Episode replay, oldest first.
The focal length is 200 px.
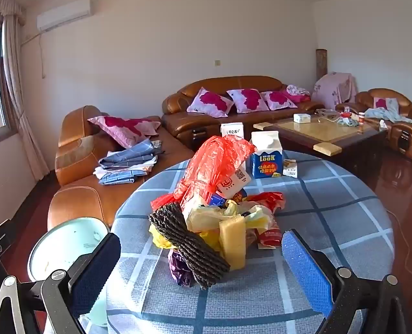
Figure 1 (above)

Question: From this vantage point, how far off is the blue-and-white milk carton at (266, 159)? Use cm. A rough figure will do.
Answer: 47 centimeters

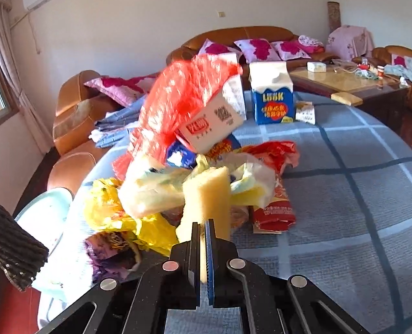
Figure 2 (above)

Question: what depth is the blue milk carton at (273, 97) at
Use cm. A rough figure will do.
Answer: 32 centimeters

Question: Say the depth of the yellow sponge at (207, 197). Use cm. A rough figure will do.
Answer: 12 centimeters

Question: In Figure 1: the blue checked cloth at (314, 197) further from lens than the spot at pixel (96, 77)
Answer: no

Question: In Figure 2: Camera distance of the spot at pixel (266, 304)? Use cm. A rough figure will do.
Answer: 5 centimeters

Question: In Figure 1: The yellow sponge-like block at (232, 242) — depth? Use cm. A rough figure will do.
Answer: 23 centimeters

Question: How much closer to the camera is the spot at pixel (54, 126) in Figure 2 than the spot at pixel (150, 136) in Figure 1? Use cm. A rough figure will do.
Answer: 85 centimeters

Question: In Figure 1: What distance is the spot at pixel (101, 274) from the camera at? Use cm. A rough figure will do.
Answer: 8 centimeters

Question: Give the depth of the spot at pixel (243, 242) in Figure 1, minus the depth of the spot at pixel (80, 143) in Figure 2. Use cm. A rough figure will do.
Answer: -86 centimeters

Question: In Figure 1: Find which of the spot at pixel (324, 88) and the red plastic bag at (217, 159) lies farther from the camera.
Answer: the spot at pixel (324, 88)

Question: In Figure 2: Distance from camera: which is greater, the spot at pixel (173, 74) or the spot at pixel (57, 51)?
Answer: the spot at pixel (57, 51)

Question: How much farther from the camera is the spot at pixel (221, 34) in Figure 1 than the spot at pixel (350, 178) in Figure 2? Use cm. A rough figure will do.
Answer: 242 centimeters

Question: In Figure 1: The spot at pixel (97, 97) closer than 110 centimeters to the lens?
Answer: no

